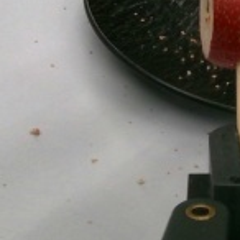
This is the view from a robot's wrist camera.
Question: What's the depth of the thin wooden skewer located at (239, 99) in this frame? Reply in plain English.
Answer: The depth is 0.101m.

Question: What's the depth of point (17, 212) in this frame? Reply in plain English.
Answer: The depth is 0.154m.

Question: What's the depth of point (112, 71) in this frame? Reply in plain English.
Answer: The depth is 0.210m.

Question: What's the depth of point (79, 168) in this frame? Reply in plain English.
Answer: The depth is 0.167m.

Question: What's the depth of point (91, 12) in this frame? Reply in plain English.
Answer: The depth is 0.207m.

Question: What's the depth of point (8, 137) in this frame? Reply in plain English.
Answer: The depth is 0.180m.

Question: What's the distance to point (92, 32) from the camera position? Reply in plain English.
Answer: Maybe 0.234m.

